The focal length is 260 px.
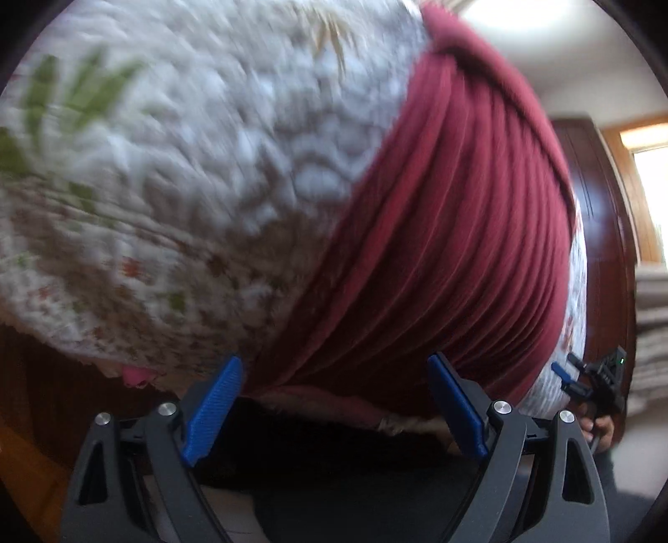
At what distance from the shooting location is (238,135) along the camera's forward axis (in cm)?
8.9

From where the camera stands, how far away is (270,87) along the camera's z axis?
0.280 ft

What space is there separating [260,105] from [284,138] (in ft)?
0.065

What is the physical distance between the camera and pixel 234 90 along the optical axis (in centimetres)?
8.1

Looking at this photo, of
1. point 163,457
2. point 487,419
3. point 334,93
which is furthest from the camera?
point 334,93

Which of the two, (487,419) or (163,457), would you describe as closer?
(163,457)

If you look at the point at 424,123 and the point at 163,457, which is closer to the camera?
the point at 163,457

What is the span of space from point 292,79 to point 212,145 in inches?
1.83

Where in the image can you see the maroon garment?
[443, 234]

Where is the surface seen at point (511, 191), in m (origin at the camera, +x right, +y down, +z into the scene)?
(0.109, -0.056, 0.121)

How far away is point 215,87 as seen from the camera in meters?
0.076

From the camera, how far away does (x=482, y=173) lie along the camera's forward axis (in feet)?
0.368

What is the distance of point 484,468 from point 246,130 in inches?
5.62

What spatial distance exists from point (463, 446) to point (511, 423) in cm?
2.0

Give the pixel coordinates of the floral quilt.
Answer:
(175, 176)

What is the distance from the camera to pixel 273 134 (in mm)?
94

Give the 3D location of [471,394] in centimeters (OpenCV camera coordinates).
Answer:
(5.1, 4.1, 7.8)

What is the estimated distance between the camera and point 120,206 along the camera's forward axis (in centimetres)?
8.0

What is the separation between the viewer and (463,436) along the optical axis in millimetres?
69
